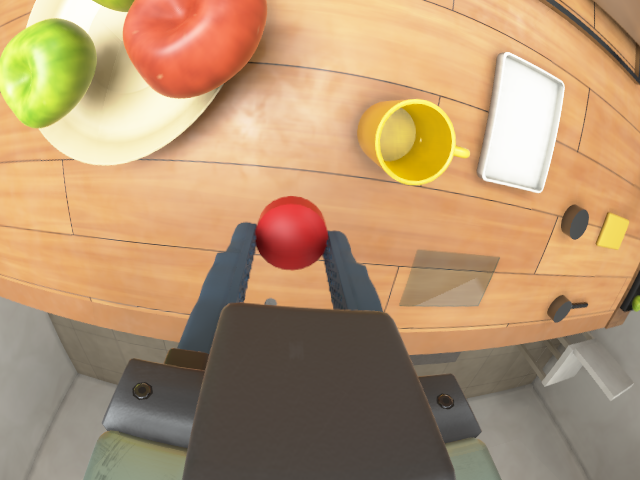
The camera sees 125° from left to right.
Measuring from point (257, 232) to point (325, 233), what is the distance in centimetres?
3.6

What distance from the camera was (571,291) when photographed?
49.4cm

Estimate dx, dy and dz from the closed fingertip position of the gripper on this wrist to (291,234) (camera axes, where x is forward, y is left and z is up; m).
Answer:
(-0.017, -0.002, 0.003)

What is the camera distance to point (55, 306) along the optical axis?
1.317ft

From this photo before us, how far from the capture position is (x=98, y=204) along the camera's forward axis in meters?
0.331

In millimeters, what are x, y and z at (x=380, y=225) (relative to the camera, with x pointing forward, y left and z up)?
(382, -80, 19)

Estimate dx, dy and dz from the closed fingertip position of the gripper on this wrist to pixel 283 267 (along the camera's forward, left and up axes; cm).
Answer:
(-0.4, 0.4, -1.6)

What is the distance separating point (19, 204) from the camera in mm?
309

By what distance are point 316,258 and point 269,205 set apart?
0.129 feet

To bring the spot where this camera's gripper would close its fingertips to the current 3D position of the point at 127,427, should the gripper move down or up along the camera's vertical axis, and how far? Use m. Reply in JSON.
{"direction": "down", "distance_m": 0.036}

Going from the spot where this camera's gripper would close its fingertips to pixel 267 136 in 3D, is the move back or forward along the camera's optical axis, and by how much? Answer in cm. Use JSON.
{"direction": "forward", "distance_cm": 15.2}

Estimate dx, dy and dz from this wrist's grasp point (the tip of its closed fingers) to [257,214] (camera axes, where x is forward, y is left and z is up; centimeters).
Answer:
(19.3, 6.1, 3.2)

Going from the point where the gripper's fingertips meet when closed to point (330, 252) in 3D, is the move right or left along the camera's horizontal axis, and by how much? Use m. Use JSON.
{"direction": "right", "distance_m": 0.022}

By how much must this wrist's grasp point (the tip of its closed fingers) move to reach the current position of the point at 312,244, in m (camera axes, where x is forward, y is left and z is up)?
(-0.012, -0.013, -0.002)

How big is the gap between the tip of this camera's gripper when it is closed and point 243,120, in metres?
0.208

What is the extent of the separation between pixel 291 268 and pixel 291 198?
0.039 meters

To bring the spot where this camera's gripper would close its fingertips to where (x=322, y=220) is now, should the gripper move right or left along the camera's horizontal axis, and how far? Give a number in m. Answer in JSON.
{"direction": "right", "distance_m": 0.018}

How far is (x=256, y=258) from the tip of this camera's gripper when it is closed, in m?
0.232

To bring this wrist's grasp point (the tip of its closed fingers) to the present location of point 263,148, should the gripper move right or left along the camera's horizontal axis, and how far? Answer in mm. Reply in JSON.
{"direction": "left", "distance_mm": 49}

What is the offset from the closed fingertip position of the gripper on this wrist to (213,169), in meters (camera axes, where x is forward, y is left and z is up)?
(0.163, 0.111, 0.085)
